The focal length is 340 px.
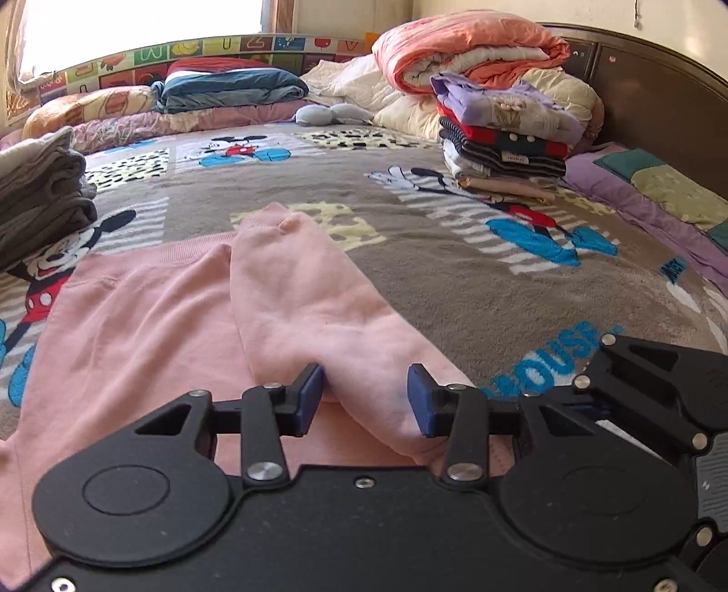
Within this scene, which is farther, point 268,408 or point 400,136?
point 400,136

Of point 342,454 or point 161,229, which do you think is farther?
point 161,229

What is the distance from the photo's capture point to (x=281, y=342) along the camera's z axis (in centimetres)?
17.9

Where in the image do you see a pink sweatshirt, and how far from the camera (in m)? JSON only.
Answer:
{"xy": [149, 328], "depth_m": 0.190}

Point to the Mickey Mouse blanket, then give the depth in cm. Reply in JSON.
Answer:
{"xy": [455, 283], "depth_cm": 28.3}

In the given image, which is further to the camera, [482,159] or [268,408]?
[482,159]

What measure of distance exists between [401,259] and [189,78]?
117.9 cm

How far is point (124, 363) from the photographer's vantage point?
0.166 metres

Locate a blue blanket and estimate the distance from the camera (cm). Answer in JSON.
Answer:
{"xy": [227, 91], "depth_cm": 98.6}

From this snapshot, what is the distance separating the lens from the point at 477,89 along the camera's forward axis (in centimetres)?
48.0

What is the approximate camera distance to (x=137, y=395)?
150 millimetres

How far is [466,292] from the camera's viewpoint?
0.897 ft

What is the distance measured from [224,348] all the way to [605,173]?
0.828 m

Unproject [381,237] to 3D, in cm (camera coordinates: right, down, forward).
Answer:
(1.6, -5.7, 34.3)

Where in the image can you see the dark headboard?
(660,91)

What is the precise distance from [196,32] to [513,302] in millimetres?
1816

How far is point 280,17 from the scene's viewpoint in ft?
4.087

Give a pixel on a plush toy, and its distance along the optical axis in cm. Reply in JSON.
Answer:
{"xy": [336, 114], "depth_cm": 100.1}

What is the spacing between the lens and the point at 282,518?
4.7 centimetres

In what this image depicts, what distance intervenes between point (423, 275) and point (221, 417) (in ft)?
0.740

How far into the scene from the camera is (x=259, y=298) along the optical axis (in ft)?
0.705

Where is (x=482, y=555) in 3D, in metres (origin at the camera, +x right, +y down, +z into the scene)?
(0.018, 0.040, 0.038)

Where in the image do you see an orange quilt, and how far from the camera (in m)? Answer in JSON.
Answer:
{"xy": [462, 47], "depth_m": 0.748}
